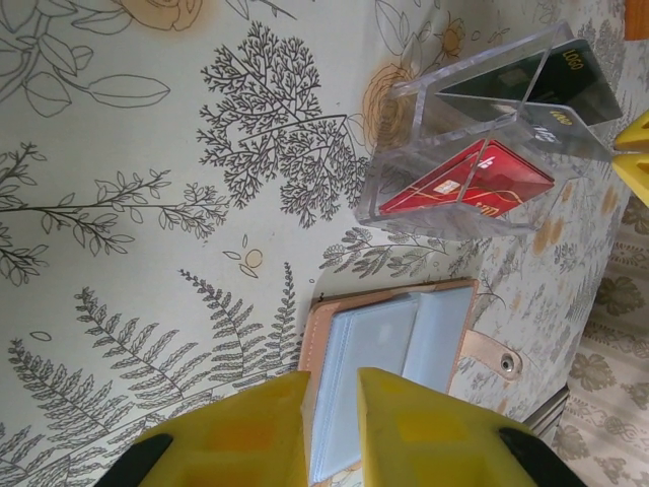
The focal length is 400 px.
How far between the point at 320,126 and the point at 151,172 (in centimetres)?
6.6

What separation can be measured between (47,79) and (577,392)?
2.781ft

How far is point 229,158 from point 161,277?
44 mm

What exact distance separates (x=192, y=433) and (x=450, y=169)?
0.13 m

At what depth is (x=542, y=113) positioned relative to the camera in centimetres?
14.1

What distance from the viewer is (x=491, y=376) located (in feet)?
1.24

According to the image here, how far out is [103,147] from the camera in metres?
0.10

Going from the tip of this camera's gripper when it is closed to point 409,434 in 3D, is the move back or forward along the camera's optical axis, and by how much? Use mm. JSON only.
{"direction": "back", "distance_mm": 22}

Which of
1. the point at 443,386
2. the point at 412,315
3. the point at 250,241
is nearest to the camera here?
the point at 250,241

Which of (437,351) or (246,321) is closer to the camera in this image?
(246,321)

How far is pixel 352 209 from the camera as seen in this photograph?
0.581ft

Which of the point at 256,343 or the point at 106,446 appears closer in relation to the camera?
the point at 106,446

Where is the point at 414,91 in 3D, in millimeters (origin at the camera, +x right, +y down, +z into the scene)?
(37, -66, 171)

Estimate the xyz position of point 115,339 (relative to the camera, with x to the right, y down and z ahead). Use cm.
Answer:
(-6.5, 2.9, 12.0)

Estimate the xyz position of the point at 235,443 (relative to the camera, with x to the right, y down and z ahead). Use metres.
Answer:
(-0.016, 0.036, 0.070)

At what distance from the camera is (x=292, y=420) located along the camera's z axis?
0.07 metres

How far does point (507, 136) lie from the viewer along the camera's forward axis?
14.7 centimetres

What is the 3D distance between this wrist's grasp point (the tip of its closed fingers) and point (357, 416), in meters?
0.13

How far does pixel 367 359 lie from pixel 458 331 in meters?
0.10

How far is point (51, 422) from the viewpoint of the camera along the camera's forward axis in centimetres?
11.4

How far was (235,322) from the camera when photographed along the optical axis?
0.492ft

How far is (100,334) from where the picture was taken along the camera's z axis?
11.7 cm

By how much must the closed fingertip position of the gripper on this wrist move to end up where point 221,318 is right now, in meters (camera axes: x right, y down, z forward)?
(-0.041, -0.007, 0.051)

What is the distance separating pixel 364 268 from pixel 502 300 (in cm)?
20.3

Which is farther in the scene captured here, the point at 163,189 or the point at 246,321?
the point at 246,321

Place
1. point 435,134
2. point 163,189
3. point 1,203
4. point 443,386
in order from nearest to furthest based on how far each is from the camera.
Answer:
point 1,203 → point 163,189 → point 435,134 → point 443,386

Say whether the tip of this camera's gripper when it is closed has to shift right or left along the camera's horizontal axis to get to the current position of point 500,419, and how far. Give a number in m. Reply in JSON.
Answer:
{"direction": "right", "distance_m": 0.027}
